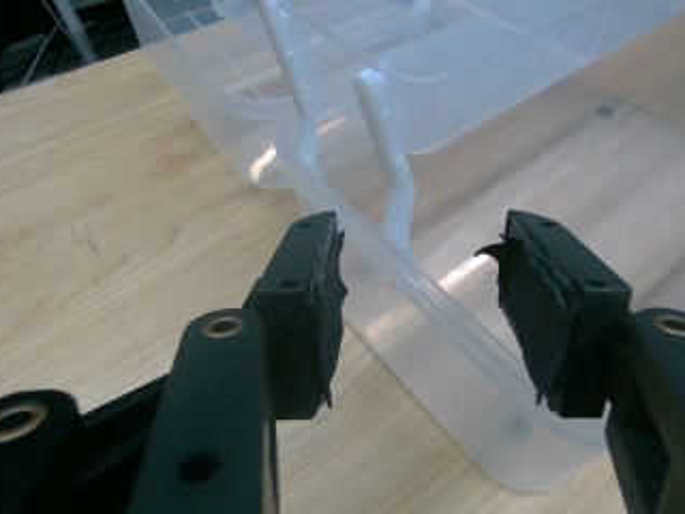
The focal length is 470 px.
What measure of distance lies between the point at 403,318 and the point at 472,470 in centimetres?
8.5

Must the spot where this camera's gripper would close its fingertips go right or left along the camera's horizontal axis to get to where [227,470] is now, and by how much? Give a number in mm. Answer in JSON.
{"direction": "left", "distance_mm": 33}

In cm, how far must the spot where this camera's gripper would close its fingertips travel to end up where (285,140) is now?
11.2

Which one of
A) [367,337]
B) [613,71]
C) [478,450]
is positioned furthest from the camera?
[613,71]

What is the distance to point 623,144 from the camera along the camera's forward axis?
0.332 m

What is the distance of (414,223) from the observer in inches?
11.81

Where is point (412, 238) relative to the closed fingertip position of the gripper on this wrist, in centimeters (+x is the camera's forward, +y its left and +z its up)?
(18.0, -2.4, 1.9)

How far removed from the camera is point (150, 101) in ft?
1.336

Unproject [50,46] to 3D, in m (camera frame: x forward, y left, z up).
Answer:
(1.708, 1.007, 0.732)

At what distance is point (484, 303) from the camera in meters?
0.259

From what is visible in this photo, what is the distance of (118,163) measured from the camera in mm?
359

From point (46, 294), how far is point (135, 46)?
1797 millimetres

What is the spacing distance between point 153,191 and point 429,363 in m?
0.226

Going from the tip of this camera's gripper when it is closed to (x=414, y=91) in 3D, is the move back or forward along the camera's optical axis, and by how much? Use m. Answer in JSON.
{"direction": "forward", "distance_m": 0.031}

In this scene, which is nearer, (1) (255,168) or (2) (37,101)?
(1) (255,168)

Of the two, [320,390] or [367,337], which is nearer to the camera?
[320,390]

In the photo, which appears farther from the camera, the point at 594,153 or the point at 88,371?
the point at 594,153

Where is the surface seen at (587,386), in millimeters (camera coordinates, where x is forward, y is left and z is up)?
(80, -44, -23)

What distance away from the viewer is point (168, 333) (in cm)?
26.6

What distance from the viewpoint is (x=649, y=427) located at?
0.067 m

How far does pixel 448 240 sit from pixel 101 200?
0.238 m

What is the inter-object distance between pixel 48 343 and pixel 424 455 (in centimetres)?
21.0

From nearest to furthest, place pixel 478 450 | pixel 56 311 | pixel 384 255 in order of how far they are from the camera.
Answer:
pixel 384 255 < pixel 478 450 < pixel 56 311

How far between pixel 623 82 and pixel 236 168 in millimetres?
338

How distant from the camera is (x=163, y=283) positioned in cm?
28.7

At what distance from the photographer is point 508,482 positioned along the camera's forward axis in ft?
0.657

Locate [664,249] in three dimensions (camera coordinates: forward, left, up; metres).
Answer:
(0.270, -0.201, 0.005)
